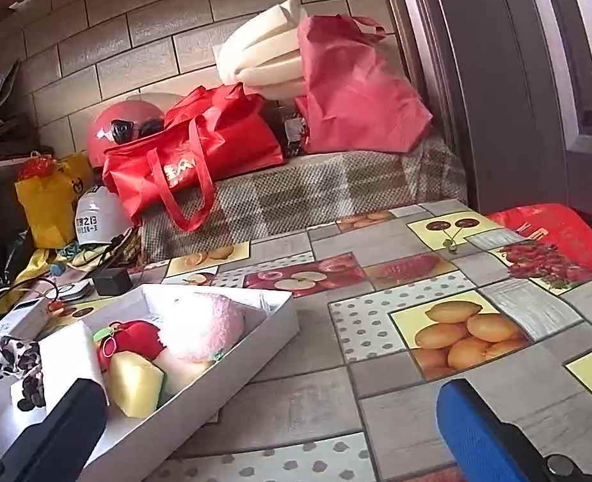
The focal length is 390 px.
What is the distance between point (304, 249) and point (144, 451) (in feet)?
1.514

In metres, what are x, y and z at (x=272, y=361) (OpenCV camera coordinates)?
(-0.021, 0.110, 0.349)

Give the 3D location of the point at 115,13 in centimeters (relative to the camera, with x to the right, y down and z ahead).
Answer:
(-57.6, -76.3, 104.5)

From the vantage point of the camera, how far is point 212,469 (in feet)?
0.740

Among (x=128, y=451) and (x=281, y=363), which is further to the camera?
(x=281, y=363)

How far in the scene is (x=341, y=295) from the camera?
45.1 centimetres

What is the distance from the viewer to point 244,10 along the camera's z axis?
1.061 m

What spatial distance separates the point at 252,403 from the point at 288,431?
51 millimetres

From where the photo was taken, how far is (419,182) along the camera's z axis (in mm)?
784

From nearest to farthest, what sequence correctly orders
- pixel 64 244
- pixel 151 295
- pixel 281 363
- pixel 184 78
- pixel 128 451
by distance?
pixel 128 451, pixel 281 363, pixel 151 295, pixel 64 244, pixel 184 78

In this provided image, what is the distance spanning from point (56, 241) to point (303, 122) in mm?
759

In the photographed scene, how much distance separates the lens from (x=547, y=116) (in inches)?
27.88

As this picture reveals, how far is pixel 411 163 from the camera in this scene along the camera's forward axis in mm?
778

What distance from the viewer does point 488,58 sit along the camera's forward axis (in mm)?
735

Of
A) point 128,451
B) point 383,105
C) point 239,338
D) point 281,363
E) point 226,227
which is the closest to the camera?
point 128,451

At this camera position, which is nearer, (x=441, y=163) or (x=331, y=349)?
(x=331, y=349)

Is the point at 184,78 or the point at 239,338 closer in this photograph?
the point at 239,338

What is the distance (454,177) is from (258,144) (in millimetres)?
432

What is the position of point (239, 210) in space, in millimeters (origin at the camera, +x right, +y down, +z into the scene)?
(-124, -67, 859)

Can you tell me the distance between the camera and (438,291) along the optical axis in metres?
0.405

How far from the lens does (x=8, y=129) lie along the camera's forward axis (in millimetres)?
981

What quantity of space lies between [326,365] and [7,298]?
1.121 meters

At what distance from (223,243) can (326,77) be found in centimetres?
43.1
